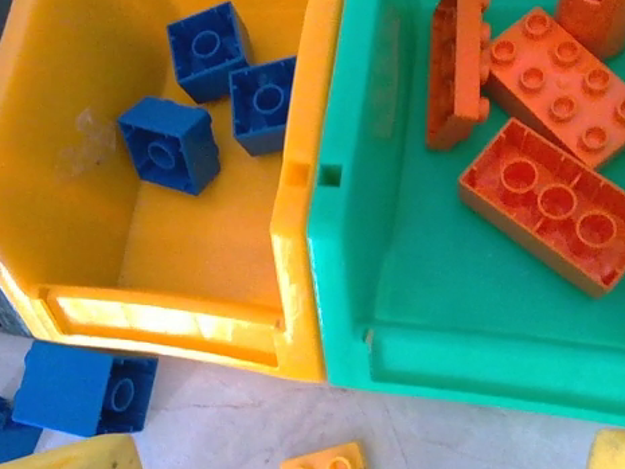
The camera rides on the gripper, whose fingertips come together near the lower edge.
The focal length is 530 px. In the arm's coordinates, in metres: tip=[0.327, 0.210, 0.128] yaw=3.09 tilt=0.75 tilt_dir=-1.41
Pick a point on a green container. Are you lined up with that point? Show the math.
Green container: pixel (438, 309)
Where the gripper would land, going straight down: (420, 430)
Offset right in the picture ≈ 0.010 m
Offset up in the picture ≈ 0.045 m
Picture right, in the arm's axes = (cos(yaw), sin(yaw)) = (cos(3.09), sin(3.09)) = (-0.999, 0.052)
Picture up, in the arm's axes = (-sin(yaw), cos(yaw)) = (-0.052, -0.999)
Move = offset right × picture right + offset up × picture up = 0.010 × (-0.999, 0.052) + 0.045 × (-0.052, -0.999) = (-0.012, -0.044) m
Goal = tip + move = (0.327, 0.210) + (-0.012, -0.044) = (0.315, 0.166) m
Distance to move = √((-0.012)² + (-0.044)²) = 0.046 m
Lined up (within 0.02 m)? 0.046 ≥ 0.02, so no
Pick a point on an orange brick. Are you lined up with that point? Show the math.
Orange brick: pixel (550, 83)
Where the gripper would land, going straight down: (420, 430)
Offset right in the picture ≈ 0.056 m
Offset up in the picture ≈ 0.124 m
Picture right, in the arm's axes = (cos(yaw), sin(yaw)) = (cos(3.09), sin(3.09)) = (-0.999, 0.052)
Picture up, in the arm's axes = (-sin(yaw), cos(yaw)) = (-0.052, -0.999)
Move = offset right × picture right + offset up × picture up = 0.056 × (-0.999, 0.052) + 0.124 × (-0.052, -0.999) = (-0.062, -0.121) m
Goal = tip + move = (0.327, 0.210) + (-0.062, -0.121) = (0.265, 0.089) m
Distance to move = √((-0.062)² + (-0.121)²) = 0.136 m
Lined up (within 0.02 m)? 0.136 ≥ 0.02, so no
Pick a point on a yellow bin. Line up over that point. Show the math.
Yellow bin: pixel (110, 260)
Where the gripper would land, going straight down: (420, 430)
Offset right in the picture ≈ -0.131 m
Offset up in the picture ≈ 0.071 m
Picture right, in the arm's axes = (cos(yaw), sin(yaw)) = (cos(3.09), sin(3.09)) = (-0.999, 0.052)
Picture up, in the arm's axes = (-sin(yaw), cos(yaw)) = (-0.052, -0.999)
Move = offset right × picture right + offset up × picture up = -0.131 × (-0.999, 0.052) + 0.071 × (-0.052, -0.999) = (0.127, -0.078) m
Goal = tip + move = (0.327, 0.210) + (0.127, -0.078) = (0.454, 0.132) m
Distance to move = √(0.127² + (-0.078)²) = 0.149 m
Lined up before the move (within 0.02 m)? 0.149 ≥ 0.02, so no
